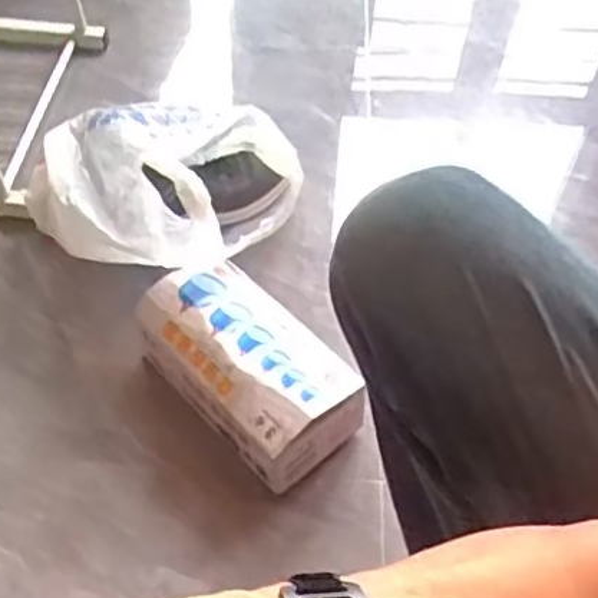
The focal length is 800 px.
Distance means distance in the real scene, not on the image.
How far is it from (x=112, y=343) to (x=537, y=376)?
25.68 inches

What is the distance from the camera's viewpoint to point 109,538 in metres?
0.788

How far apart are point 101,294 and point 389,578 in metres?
0.710

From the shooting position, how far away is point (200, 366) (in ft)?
2.721

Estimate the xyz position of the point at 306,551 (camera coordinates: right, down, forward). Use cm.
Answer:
(0.7, 25.4, 78.7)

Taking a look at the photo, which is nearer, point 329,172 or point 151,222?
point 151,222

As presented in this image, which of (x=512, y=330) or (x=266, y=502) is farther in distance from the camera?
(x=266, y=502)

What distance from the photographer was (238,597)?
1.043 ft

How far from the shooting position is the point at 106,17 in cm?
143.3

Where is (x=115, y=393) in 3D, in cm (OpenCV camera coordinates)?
(-21.7, 11.1, 92.7)

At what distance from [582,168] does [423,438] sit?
2.958ft

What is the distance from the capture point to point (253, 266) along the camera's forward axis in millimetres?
1060

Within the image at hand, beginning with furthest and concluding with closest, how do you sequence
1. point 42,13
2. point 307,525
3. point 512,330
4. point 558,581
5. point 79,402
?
point 42,13 → point 79,402 → point 307,525 → point 512,330 → point 558,581

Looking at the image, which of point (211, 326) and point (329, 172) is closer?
point (211, 326)

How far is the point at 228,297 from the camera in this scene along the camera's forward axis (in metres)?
0.893

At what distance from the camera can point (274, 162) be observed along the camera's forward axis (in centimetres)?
115.1

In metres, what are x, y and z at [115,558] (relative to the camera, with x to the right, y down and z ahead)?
(-0.184, 0.260, 0.773)

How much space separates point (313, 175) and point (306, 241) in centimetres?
11.4

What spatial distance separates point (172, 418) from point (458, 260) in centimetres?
56.6

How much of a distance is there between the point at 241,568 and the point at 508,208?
48.9 centimetres

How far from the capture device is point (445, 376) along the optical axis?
1.443 feet

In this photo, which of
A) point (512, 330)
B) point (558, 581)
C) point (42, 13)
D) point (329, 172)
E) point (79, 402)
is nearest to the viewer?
point (558, 581)

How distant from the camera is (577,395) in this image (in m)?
0.411
